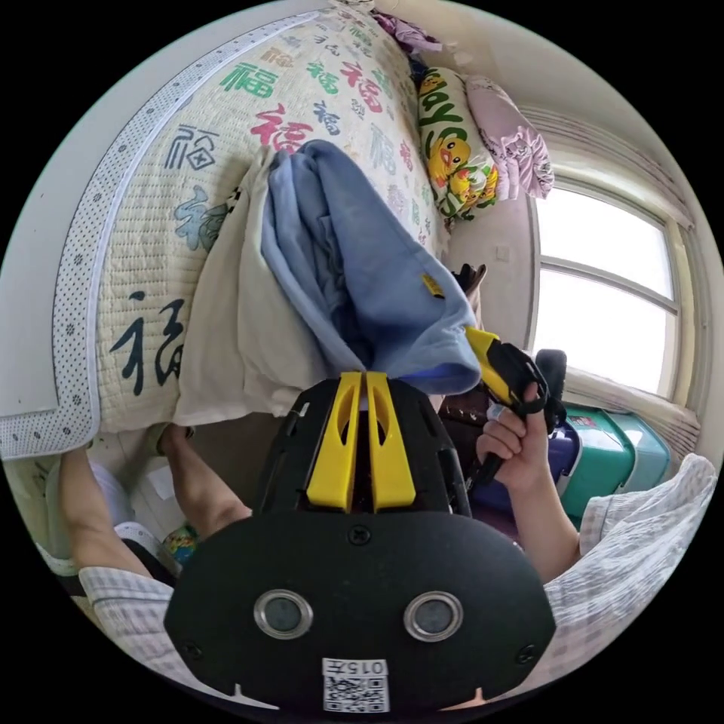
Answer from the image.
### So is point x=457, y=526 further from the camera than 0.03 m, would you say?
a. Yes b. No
a

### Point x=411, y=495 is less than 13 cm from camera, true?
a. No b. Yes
b

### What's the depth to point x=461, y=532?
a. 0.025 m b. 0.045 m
b

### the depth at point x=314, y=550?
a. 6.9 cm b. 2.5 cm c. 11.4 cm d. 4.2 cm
d

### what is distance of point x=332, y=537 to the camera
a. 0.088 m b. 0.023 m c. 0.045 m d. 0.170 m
c

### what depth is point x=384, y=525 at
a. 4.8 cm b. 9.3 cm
a

